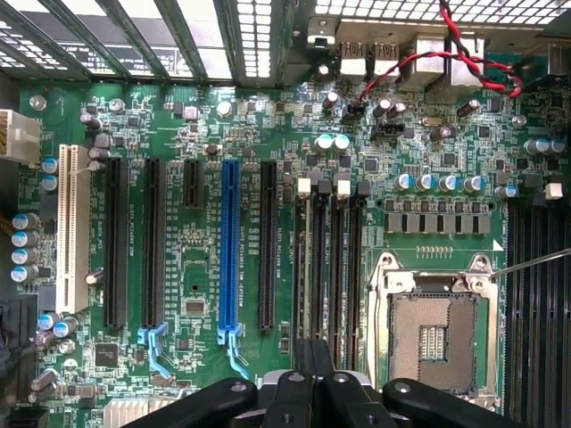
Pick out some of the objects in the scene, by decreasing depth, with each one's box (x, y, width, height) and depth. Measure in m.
black memory slot: [505, 201, 66, 227], 0.204 m
silver capacitor: [524, 138, 26, 17], 0.199 m
black memory slot: [328, 196, 17, 173], 0.199 m
black memory slot: [293, 197, 14, 141], 0.199 m
green motherboard: [21, 83, 547, 345], 0.198 m
black memory slot: [310, 194, 18, 145], 0.198 m
silver capacitor: [438, 176, 19, 16], 0.196 m
silver capacitor: [429, 127, 22, 16], 0.195 m
black expansion slot: [258, 160, 19, 170], 0.193 m
black memory slot: [346, 198, 20, 173], 0.192 m
silver capacitor: [386, 102, 20, 17], 0.190 m
silver capacitor: [372, 98, 20, 21], 0.190 m
silver capacitor: [322, 92, 17, 19], 0.189 m
black expansion slot: [183, 159, 21, 50], 0.189 m
silver capacitor: [30, 368, 28, 24], 0.188 m
black expansion slot: [142, 159, 24, 169], 0.187 m
black expansion slot: [103, 158, 25, 169], 0.187 m
silver capacitor: [79, 112, 24, 19], 0.186 m
blue expansion slot: [218, 160, 29, 218], 0.186 m
white expansion slot: [55, 144, 36, 169], 0.179 m

